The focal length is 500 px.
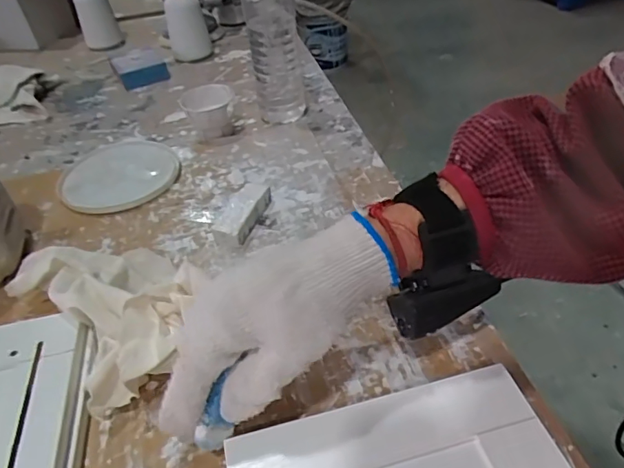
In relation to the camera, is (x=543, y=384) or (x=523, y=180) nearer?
(x=523, y=180)

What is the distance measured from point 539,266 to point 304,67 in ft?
1.87

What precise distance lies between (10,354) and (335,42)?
2.55m

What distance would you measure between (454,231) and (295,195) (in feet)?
0.78

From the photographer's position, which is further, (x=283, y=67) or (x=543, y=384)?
(x=543, y=384)

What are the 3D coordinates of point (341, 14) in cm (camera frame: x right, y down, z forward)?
(14.8, -110.6, 253.9)

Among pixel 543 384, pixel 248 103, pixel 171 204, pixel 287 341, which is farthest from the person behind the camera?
pixel 543 384

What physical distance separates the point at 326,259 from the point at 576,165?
0.456 feet

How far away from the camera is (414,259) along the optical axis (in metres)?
0.28

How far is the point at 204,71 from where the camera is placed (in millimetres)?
782

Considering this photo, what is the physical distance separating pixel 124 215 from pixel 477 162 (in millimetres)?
348

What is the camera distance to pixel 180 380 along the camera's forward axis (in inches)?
10.31

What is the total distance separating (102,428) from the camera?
32.0 cm

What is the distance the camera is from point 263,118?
626mm

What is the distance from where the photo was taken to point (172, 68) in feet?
2.58

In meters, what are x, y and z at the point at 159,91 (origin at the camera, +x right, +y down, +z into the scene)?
(-0.220, -0.205, 0.726)

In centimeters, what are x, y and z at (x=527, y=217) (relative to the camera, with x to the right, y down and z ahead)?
(11.3, -0.8, 26.4)

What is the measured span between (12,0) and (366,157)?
70.8 cm

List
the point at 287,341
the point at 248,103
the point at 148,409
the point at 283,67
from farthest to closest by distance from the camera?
the point at 248,103
the point at 283,67
the point at 148,409
the point at 287,341

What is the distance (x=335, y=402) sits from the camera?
0.32 m

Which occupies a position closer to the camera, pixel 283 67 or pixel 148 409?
pixel 148 409

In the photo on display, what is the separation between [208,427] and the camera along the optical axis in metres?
0.28

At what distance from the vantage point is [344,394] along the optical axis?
324mm
